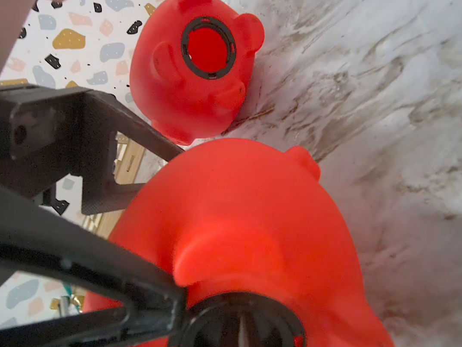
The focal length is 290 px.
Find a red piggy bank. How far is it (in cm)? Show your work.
Position in the image: (199, 42)
Endpoints: (142, 29), (243, 99)
Apparent size = √((243 - 142)² + (99 - 29)²) = 123 px
True size ≈ 9.2 cm
Distance = focal length × true size / apparent size = 290 × 9.2 / 123 = 21.7 cm
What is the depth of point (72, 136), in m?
0.153
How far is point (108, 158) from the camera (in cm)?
16.3
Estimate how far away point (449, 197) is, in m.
0.120
